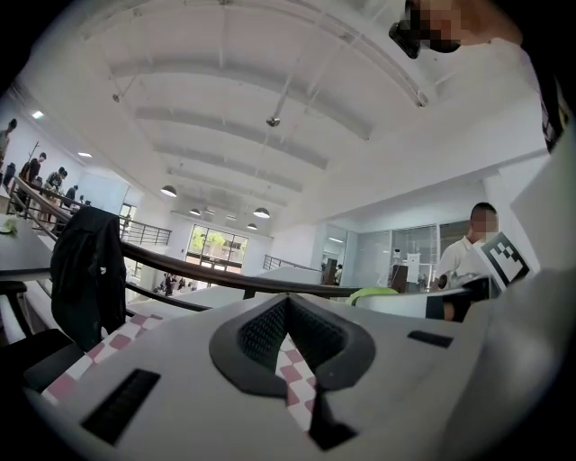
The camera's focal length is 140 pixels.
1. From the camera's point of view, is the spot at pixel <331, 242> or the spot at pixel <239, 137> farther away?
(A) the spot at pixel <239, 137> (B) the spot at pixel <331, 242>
(B)
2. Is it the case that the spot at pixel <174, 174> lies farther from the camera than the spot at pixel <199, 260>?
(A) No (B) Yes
(A)
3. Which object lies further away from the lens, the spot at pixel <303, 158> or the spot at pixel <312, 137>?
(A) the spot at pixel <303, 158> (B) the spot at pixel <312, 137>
(A)
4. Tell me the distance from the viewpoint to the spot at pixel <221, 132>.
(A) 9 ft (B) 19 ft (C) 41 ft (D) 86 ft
(A)
